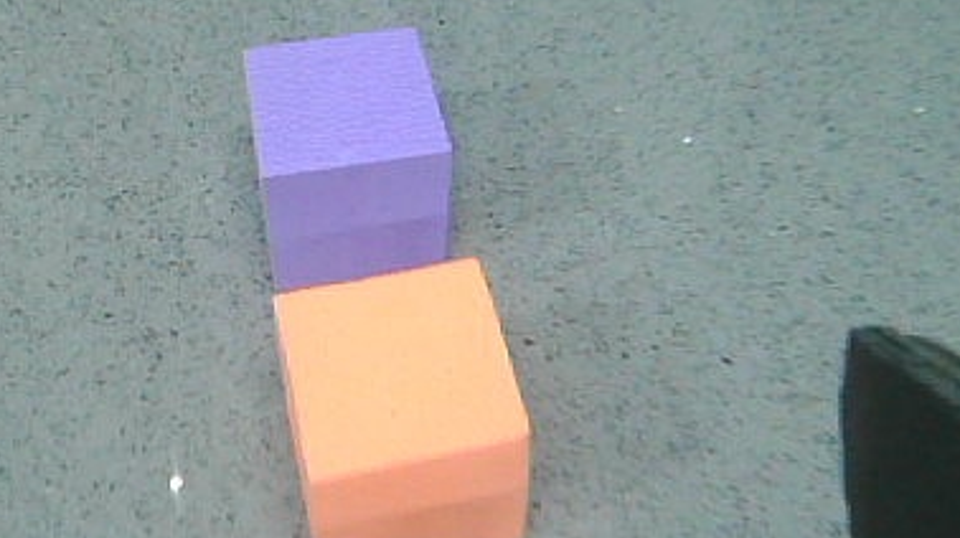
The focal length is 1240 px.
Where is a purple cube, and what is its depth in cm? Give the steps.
Pixel: (354, 150)
Edge pixels: (261, 169), (449, 143)
Size in the image = sqrt((449 - 261)**2 + (169 - 143)**2) = 190 px
Real size ~ 5.9 cm
Depth = focal length * real size / size in the image = 1240 * 5.9 / 190 = 38.5 cm
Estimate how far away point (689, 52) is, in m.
0.506
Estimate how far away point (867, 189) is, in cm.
45.4
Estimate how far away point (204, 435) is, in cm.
38.7
